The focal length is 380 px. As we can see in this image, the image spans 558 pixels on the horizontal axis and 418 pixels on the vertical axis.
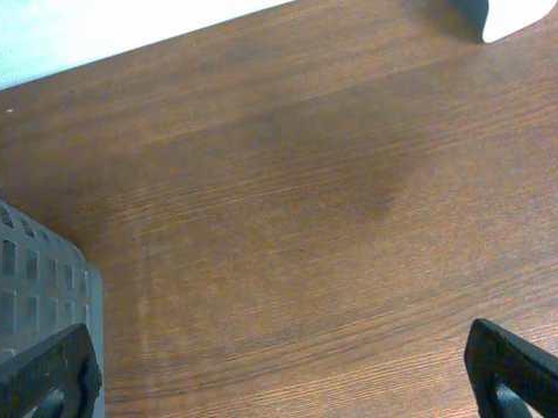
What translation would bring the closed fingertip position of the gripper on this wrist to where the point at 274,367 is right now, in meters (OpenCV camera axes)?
(-0.004, 0.108, 0.241)

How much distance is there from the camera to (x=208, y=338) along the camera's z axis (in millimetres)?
354

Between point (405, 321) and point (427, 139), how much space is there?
0.604 feet

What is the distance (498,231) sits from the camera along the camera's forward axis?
1.136 feet

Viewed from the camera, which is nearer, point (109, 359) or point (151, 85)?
point (109, 359)

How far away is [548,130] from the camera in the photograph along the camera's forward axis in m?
0.371

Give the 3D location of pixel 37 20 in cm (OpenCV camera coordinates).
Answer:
(-28.0, -21.9, 43.6)

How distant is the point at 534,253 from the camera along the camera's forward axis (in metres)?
0.335

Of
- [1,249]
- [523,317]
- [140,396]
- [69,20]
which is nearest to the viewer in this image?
[1,249]

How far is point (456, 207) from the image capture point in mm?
360

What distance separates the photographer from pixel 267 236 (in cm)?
37.8

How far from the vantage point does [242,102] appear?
0.437m

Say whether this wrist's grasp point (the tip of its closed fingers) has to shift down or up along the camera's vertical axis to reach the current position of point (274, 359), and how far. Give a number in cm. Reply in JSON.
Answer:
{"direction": "down", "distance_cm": 10.1}

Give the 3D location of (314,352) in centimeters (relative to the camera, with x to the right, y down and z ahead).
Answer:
(3.2, 12.8, 33.6)

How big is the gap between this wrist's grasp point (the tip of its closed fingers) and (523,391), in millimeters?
53

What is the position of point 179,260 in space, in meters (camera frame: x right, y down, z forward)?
(-0.101, 0.053, 0.384)

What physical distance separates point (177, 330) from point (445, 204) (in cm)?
28.5

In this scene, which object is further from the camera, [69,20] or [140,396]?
[69,20]

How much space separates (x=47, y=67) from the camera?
1.627 feet

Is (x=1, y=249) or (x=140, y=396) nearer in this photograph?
(x=1, y=249)

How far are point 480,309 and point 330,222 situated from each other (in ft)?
0.504

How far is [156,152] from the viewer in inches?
16.99

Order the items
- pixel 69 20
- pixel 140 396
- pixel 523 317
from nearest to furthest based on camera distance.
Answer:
pixel 523 317, pixel 140 396, pixel 69 20

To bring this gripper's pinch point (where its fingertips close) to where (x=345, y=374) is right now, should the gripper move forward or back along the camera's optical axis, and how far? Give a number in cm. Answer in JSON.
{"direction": "forward", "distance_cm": 23.1}

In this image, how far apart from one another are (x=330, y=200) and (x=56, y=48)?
0.396m

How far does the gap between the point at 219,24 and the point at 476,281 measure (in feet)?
1.380

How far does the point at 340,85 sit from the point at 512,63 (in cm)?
18.5
